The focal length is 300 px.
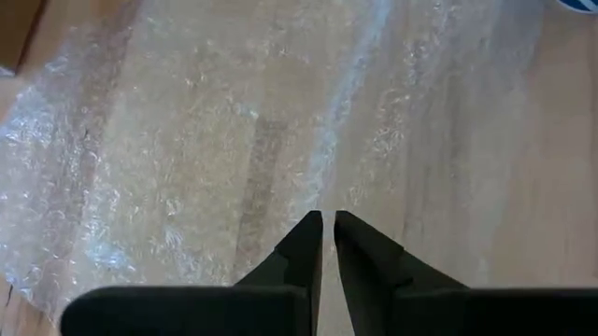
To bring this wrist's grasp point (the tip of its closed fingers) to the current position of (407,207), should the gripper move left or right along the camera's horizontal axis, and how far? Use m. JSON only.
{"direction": "right", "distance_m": 0.055}

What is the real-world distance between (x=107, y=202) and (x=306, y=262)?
0.160m

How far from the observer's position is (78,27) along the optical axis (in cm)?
20.0

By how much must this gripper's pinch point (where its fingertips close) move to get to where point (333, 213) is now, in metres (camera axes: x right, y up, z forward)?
(0.009, -0.006, 0.073)

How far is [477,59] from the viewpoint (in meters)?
0.209

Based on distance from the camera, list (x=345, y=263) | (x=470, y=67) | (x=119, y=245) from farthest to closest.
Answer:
(x=470, y=67), (x=119, y=245), (x=345, y=263)

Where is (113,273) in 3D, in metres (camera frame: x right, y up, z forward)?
(-0.107, -0.058, 0.170)

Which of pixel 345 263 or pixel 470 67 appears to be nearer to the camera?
pixel 345 263

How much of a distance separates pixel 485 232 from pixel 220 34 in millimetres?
213

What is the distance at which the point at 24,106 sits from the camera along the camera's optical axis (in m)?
0.187

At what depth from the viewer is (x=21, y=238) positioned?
172mm

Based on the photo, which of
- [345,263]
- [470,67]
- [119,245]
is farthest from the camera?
[470,67]

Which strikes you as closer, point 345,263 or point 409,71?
point 345,263

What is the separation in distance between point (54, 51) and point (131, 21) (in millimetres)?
52

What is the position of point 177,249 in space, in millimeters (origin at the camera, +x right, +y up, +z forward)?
(-71, -45, 174)

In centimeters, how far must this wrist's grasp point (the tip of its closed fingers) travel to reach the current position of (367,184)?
8.4

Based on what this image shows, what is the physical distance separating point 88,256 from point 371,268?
0.175 m

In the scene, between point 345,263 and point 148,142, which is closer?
point 345,263

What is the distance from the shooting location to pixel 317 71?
0.659ft

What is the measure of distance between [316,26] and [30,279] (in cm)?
23.1

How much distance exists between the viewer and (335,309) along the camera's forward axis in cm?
17.2

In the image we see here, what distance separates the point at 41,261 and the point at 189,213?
86mm

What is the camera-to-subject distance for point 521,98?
205 millimetres

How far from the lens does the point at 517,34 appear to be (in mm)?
215

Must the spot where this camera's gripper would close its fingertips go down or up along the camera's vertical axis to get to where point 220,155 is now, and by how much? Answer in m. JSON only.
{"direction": "up", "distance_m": 0.029}

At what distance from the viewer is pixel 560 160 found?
197mm

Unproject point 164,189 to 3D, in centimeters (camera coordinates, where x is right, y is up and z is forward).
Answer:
(-8.2, -1.0, 18.1)
